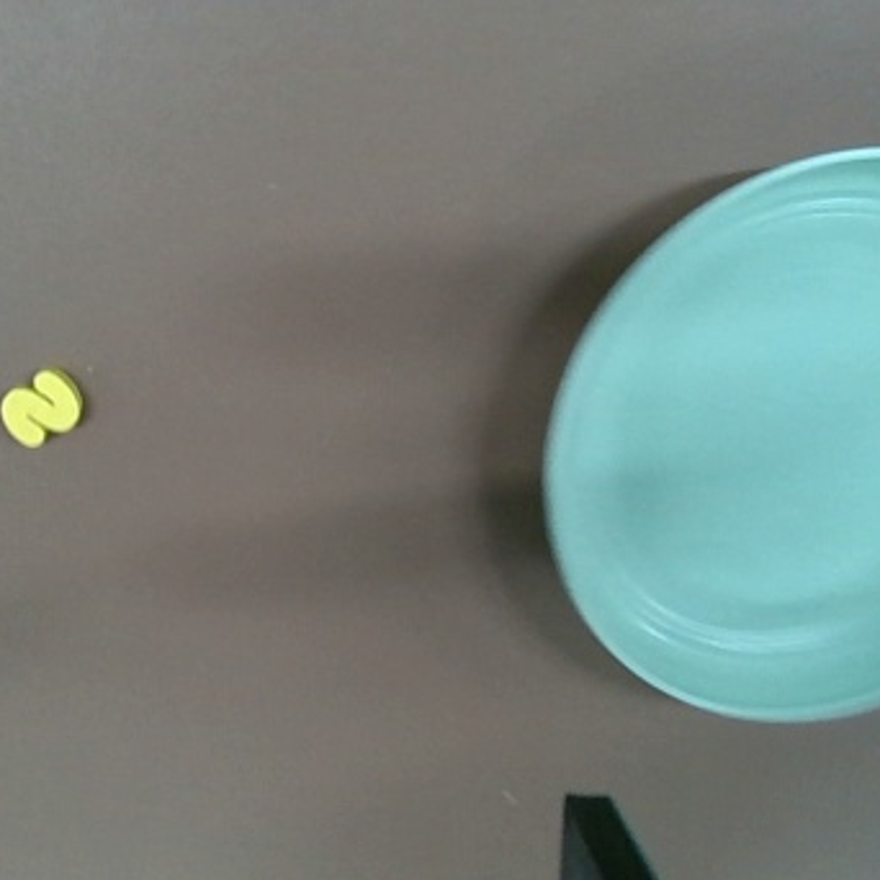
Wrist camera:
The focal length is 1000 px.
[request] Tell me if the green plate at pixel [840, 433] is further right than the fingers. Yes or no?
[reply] yes
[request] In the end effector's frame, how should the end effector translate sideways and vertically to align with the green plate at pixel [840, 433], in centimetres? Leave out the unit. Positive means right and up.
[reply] [18.7, 4.5]
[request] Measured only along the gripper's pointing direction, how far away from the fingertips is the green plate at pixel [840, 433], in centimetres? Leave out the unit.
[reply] 18.8
